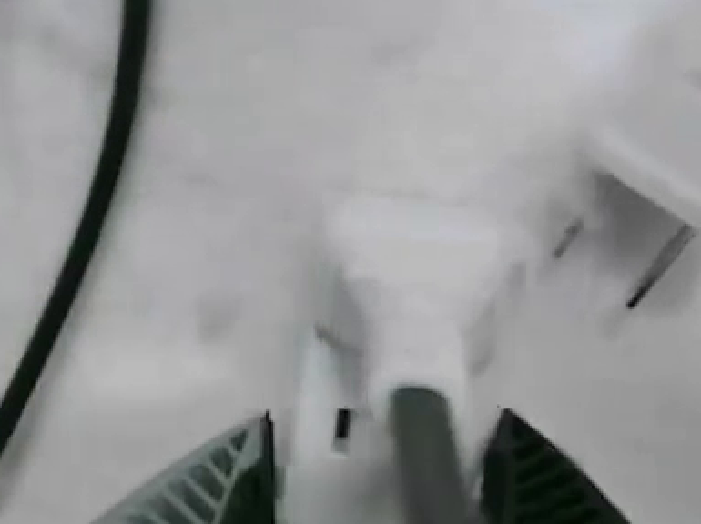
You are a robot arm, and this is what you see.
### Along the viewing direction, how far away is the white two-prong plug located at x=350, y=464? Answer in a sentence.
The photo places the white two-prong plug located at x=350, y=464 at a depth of 11.6 centimeters.

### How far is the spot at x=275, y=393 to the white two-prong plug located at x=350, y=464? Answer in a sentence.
The distance of the spot at x=275, y=393 from the white two-prong plug located at x=350, y=464 is about 2.2 centimeters.

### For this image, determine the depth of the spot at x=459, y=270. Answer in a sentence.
The camera is separated from the spot at x=459, y=270 by 9.4 centimeters.

